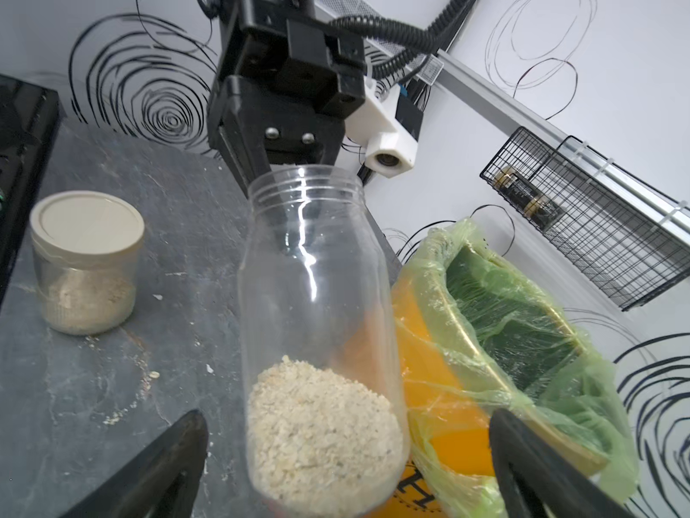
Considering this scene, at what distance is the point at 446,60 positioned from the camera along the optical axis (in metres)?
0.72

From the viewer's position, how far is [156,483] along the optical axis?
0.07 metres

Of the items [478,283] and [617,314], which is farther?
[617,314]

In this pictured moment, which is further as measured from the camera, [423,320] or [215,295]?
[215,295]

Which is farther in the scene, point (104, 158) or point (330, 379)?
point (104, 158)

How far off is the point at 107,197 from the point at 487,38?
82.5 centimetres

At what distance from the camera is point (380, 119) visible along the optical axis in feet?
0.66

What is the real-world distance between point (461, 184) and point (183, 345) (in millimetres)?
673

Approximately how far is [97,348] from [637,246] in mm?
737

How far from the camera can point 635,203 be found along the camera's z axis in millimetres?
437

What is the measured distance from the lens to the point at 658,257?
1.372 ft

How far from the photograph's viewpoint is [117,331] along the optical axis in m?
0.34

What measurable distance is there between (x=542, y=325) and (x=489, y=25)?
69.2cm

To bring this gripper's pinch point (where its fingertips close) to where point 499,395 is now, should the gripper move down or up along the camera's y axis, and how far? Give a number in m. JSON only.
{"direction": "down", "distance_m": 0.032}

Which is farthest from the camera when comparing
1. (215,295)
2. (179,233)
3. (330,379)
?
(179,233)

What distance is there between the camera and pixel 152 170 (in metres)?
0.54

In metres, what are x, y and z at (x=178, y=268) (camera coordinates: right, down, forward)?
(-0.246, 0.013, 0.433)

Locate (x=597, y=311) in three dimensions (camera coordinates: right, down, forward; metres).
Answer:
(0.448, 0.086, 0.505)

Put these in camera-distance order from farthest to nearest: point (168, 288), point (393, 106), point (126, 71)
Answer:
1. point (126, 71)
2. point (168, 288)
3. point (393, 106)

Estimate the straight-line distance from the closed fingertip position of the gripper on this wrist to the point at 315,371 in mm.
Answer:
22

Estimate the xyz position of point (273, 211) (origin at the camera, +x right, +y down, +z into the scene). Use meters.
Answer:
(-0.030, -0.019, 0.123)

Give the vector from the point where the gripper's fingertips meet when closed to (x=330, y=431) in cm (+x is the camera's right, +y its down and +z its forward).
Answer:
(-0.7, 0.8, 0.9)

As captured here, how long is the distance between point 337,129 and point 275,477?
160 mm

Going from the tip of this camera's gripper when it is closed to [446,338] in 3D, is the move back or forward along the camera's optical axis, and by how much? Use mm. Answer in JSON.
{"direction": "forward", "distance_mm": 111}

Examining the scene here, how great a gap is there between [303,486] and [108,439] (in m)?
0.29

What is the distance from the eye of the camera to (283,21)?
0.412ft

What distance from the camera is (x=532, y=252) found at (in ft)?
1.94
